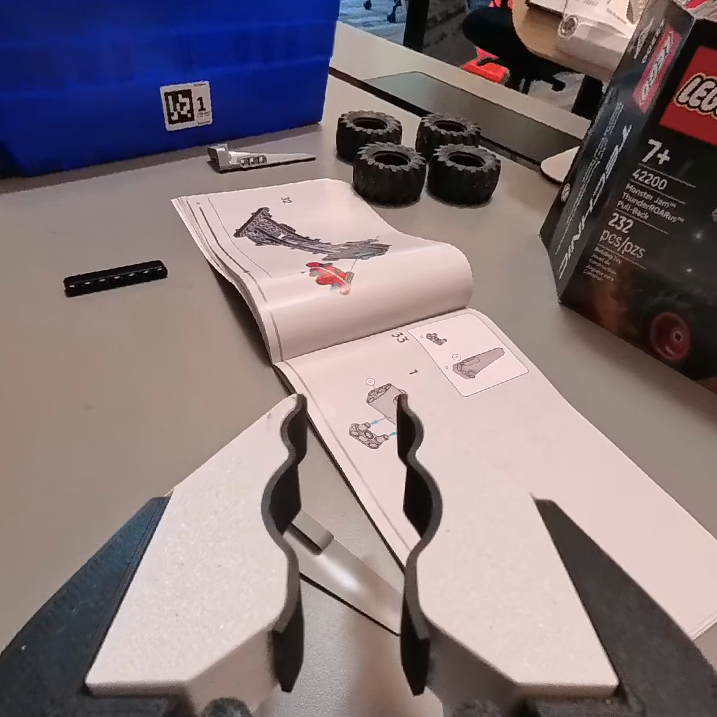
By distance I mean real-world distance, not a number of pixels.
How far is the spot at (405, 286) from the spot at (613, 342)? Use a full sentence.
The distance separating the spot at (405, 286) and the spot at (613, 342) is roughly 12.9 cm.

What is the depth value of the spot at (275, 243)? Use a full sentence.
The spot at (275, 243) sits 33.6 cm from the camera.

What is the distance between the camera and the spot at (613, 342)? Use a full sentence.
The distance between the camera and the spot at (613, 342) comes out to 29.9 cm.

